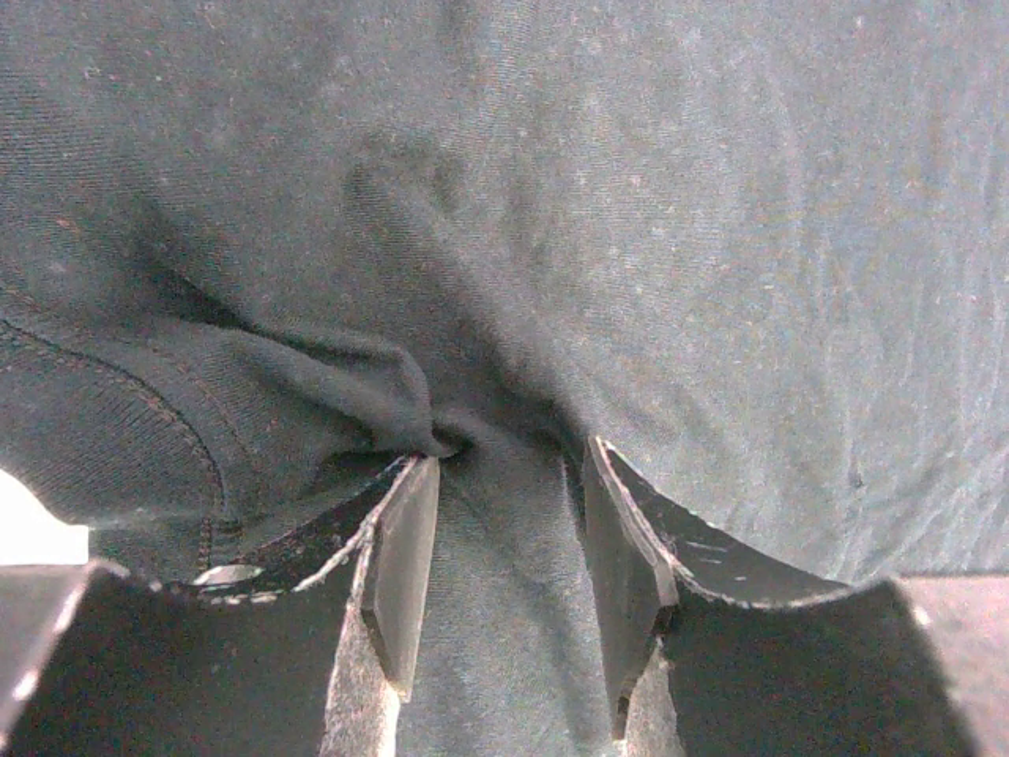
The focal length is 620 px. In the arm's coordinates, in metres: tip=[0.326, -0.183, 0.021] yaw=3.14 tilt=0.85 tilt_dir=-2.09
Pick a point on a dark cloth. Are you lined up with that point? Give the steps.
Dark cloth: at (664, 205)
Spot straight below the gripper: (488, 449)
Error right in the picture ≈ 0.054 m
Error up in the picture ≈ 0.062 m
Picture right, in the arm's axes = (cos(yaw), sin(yaw)) = (cos(3.14), sin(3.14)) = (-1.000, 0.002)
Picture up, in the arm's axes = (-sin(yaw), cos(yaw)) = (-0.002, -1.000)
Move = error right × picture right + error up × picture up = 0.054 × (-1.000, 0.002) + 0.062 × (-0.002, -1.000) = (-0.054, -0.062) m
Target = tip + move = (0.326, -0.183) + (-0.054, -0.062) = (0.272, -0.245) m
Distance to move = √((-0.054)² + (-0.062)²) = 0.082 m
Lined up (within 0.02 m)? 0.082 ≥ 0.02, so no
